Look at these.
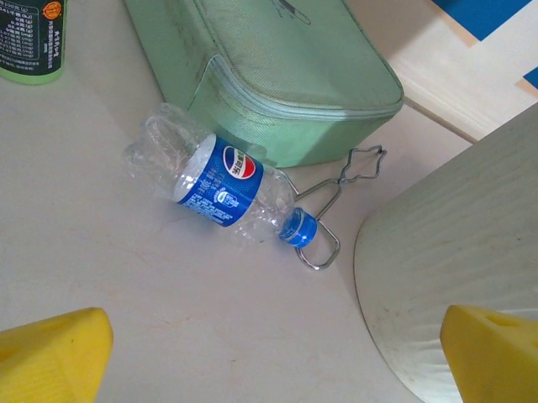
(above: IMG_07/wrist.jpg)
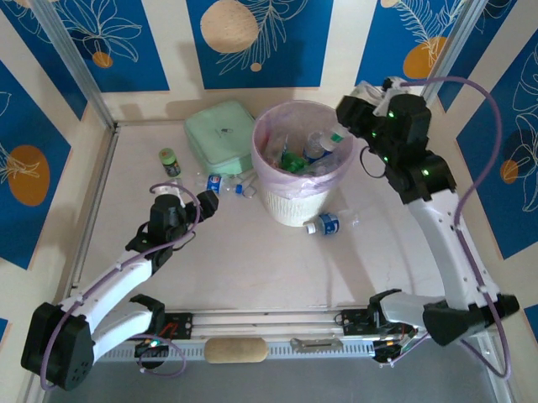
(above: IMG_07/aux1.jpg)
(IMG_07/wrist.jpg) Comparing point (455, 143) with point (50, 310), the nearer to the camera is point (50, 310).
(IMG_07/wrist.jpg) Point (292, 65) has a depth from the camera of 260 mm.
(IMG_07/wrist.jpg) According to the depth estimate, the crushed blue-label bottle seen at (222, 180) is 220 mm from the camera.
